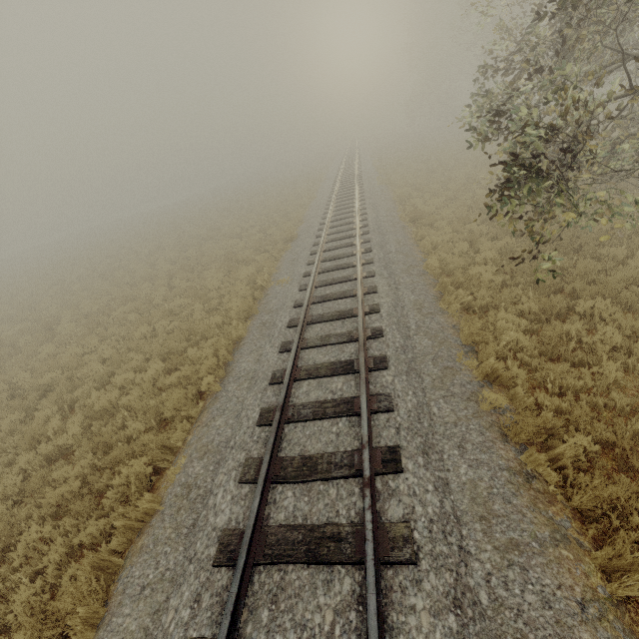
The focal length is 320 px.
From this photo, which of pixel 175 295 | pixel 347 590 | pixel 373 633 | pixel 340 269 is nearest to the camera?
pixel 373 633

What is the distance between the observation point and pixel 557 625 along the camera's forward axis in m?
2.99

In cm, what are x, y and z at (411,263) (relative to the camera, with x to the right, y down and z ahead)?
(301, -184, 1042)

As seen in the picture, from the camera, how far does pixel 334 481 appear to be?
457 cm

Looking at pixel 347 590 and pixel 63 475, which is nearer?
pixel 347 590

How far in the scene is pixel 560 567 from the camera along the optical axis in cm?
337

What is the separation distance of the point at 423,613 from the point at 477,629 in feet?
1.63

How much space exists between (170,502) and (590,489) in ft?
19.4

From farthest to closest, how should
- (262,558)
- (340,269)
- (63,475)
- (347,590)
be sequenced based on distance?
(340,269), (63,475), (262,558), (347,590)

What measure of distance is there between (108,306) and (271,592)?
15.2 m

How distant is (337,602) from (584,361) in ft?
18.8

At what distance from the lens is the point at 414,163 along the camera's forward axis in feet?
87.9

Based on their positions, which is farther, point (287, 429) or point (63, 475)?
point (63, 475)

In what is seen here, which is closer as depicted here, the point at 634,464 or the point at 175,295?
the point at 634,464

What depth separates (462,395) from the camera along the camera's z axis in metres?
5.45

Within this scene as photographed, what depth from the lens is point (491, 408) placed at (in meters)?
5.14

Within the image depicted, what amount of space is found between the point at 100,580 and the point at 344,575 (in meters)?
3.66

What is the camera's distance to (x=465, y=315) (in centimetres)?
804

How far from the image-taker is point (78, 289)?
1877 cm

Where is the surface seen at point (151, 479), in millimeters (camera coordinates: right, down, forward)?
(-3351, 3192, 6363)

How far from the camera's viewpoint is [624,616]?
3158 millimetres
